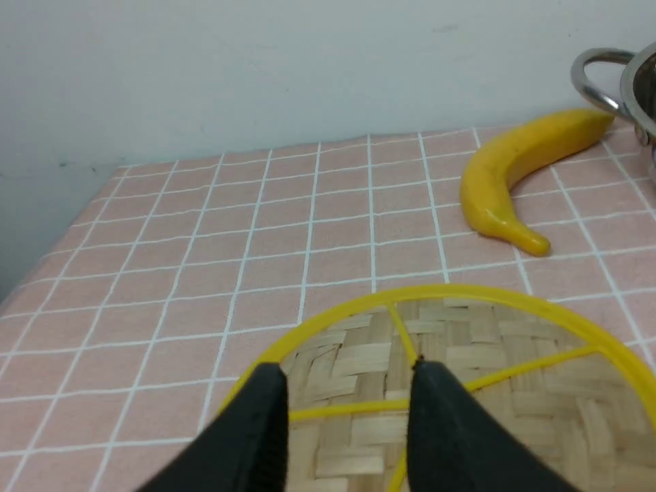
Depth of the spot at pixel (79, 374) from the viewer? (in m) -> 0.362 meters, roughly.
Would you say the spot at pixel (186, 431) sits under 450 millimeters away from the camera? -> Yep.
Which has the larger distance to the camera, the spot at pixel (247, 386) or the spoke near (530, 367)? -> The more distant is the spoke near (530, 367).
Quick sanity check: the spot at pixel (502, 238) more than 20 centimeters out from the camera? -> Yep.
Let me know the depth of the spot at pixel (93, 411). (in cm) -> Close to 33.6 centimeters.
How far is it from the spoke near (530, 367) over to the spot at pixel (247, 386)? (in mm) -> That's roughly 220 millimeters.
